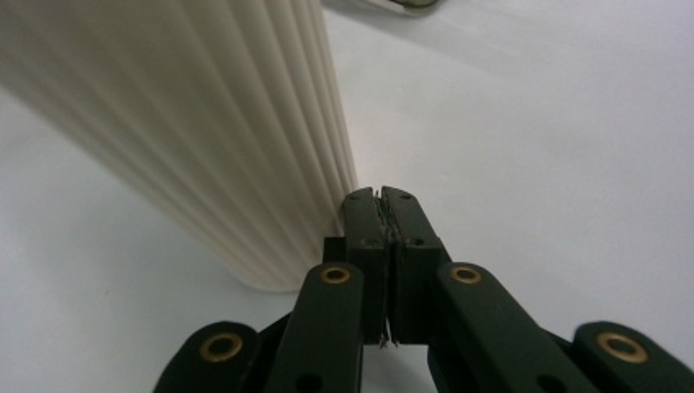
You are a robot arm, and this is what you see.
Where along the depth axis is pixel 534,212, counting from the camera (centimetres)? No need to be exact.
about 12 centimetres
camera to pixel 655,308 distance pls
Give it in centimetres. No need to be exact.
about 10 centimetres
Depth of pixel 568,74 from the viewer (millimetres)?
about 152 millimetres
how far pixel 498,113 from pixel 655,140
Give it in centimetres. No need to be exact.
about 6 centimetres
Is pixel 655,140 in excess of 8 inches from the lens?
no
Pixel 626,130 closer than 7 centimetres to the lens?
no
